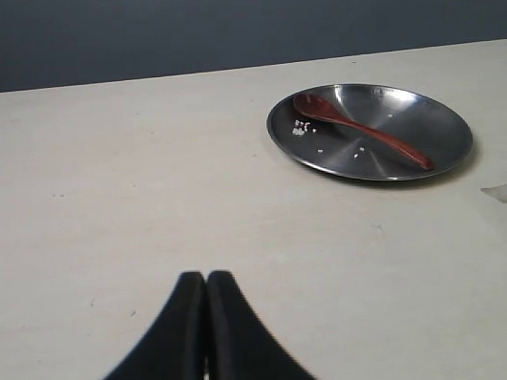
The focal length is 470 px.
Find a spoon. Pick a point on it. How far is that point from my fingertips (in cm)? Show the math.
Where the fingertips would meet: at (206, 307), depth ~ 12.0 cm
Spoon: at (310, 105), depth ~ 52.8 cm
Ahead = object depth - fingertip depth = 52.8 - 12.0 = 40.8 cm
Right of the fingertips ~ 12.3 cm
Down from the fingertips ~ -11.8 cm
Distance = sqrt(ahead**2 + right**2 + down**2) = sqrt(40.8**2 + 12.3**2 + (-11.8)**2) = 44.2 cm
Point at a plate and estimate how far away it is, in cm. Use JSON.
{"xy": [331, 148], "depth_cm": 47.3}
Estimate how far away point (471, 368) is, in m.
0.28
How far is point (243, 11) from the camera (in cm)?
79.9
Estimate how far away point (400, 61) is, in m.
0.66
